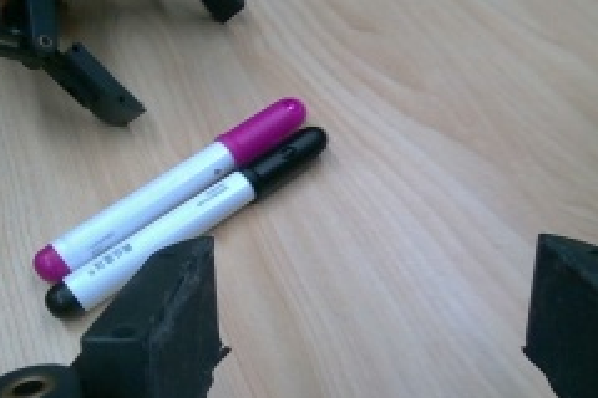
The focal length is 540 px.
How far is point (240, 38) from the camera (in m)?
0.302
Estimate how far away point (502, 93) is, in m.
0.292
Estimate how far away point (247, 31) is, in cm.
30.7
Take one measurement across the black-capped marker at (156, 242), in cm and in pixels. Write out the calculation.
True size ≈ 13.3 cm
Opposite edges: (50, 311), (325, 135)
Size in pixels = √((325 − 50)² + (311 − 135)²) = 326 px
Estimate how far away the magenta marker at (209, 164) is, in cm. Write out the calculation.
True size ≈ 13.0 cm
Opposite edges: (39, 269), (302, 107)
Size in pixels = √((302 − 39)² + (269 − 107)²) = 309 px
Depth = focal length × true size ÷ size in pixels = 540 × 13.0 ÷ 309 = 22.7 cm
